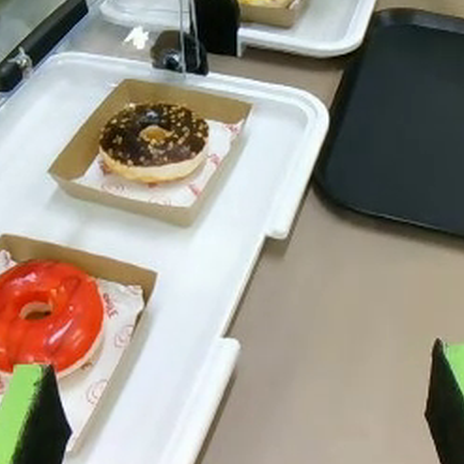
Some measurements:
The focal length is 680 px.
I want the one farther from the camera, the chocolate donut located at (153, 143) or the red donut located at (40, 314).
chocolate donut
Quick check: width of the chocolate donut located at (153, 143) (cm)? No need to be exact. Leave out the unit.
9
